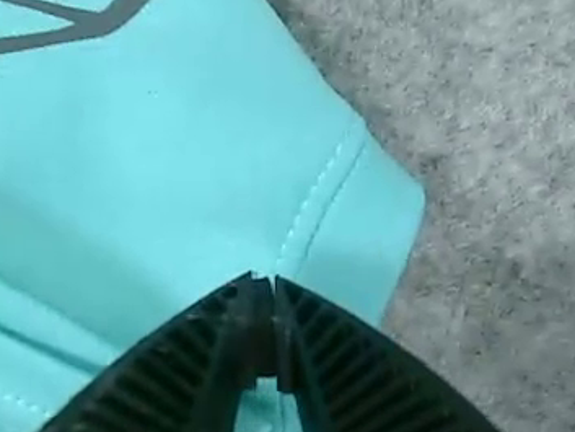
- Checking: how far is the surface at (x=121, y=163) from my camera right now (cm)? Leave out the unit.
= 14.2
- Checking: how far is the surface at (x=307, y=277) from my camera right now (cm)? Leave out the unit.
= 14.7
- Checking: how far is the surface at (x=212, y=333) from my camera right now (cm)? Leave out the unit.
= 11.7
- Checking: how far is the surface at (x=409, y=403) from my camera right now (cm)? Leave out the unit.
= 10.0
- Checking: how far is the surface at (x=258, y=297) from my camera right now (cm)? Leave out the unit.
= 12.9
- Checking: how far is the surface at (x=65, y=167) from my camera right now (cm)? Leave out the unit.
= 14.2
